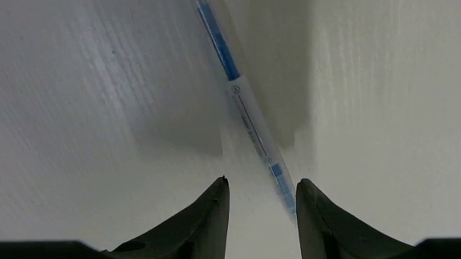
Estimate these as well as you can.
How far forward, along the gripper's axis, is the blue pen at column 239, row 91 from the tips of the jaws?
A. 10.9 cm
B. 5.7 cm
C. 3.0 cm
C. 3.0 cm
